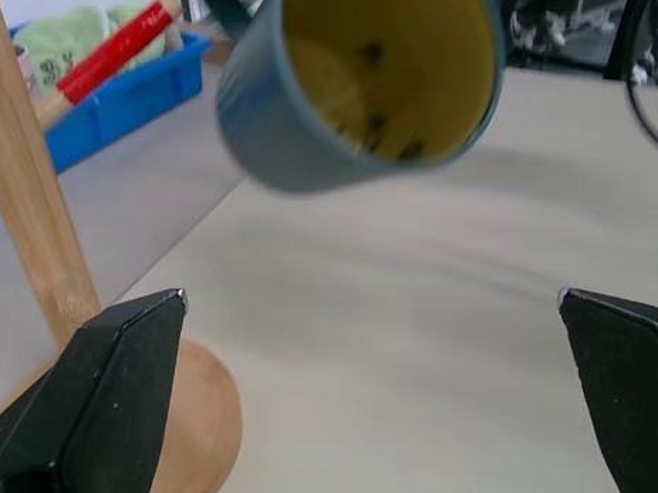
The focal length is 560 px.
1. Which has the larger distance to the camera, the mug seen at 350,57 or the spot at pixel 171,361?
the mug seen at 350,57
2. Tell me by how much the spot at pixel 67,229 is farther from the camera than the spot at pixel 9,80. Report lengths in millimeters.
~33 millimeters
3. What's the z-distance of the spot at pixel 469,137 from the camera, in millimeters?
~179 millimeters
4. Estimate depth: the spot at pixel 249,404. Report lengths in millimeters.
~300 millimeters
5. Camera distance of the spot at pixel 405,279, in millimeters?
~380 millimeters
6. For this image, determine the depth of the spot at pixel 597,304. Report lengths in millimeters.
~89 millimeters
